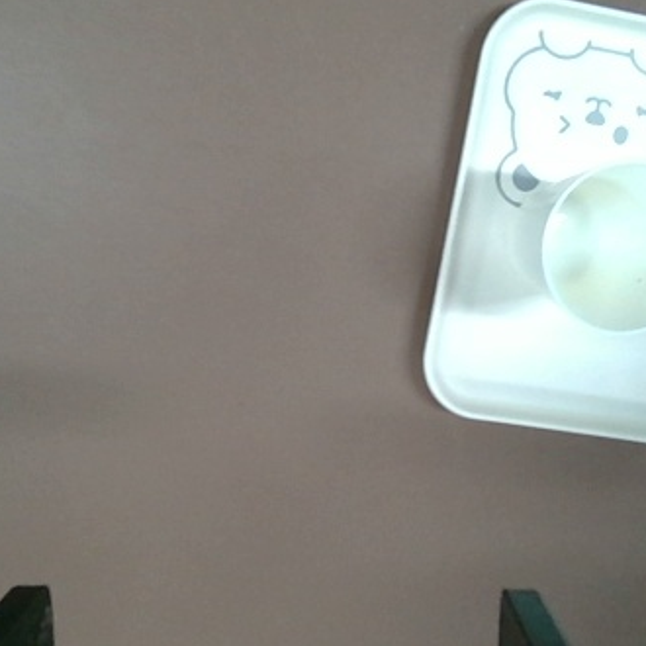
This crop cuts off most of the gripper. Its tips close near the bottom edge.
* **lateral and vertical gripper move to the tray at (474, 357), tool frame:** right: 9 centimetres, up: 3 centimetres
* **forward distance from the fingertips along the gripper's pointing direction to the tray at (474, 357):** 26 centimetres
